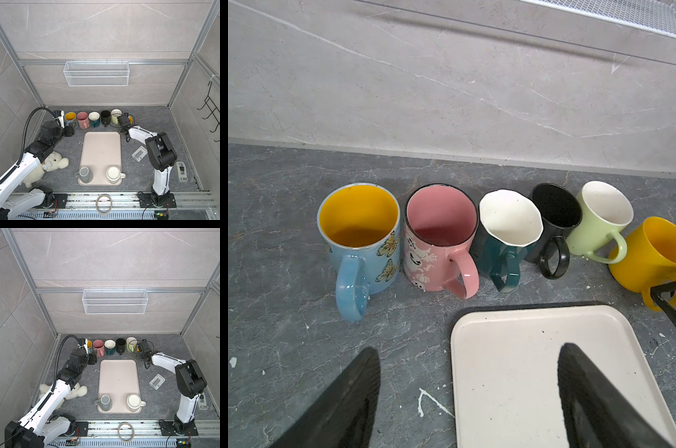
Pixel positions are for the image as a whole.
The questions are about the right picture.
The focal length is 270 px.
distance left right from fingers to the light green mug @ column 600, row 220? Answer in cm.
19.1 centimeters to the right
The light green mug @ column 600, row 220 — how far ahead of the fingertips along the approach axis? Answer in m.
0.274 meters
